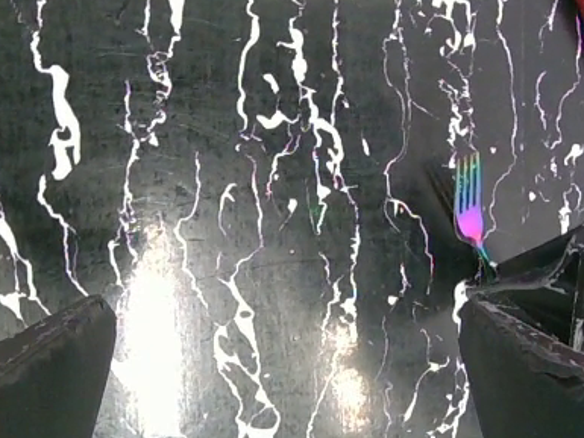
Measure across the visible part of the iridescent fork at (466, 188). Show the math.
Physical size ≈ 5.9 cm
Opposite edges: (464, 156), (472, 245)
Apparent size = √((472 − 464)² + (245 − 156)²) = 89 px
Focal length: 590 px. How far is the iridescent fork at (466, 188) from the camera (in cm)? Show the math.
Distance from the camera = focal length × physical size ÷ apparent size = 590 × 5.9 ÷ 89 = 39.1 cm
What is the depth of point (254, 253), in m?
0.324
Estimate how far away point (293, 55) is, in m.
0.329
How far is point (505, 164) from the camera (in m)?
0.405
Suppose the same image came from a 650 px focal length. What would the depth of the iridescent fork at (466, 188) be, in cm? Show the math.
Distance from the camera = focal length × physical size ÷ apparent size = 650 × 5.9 ÷ 89 = 43.1 cm
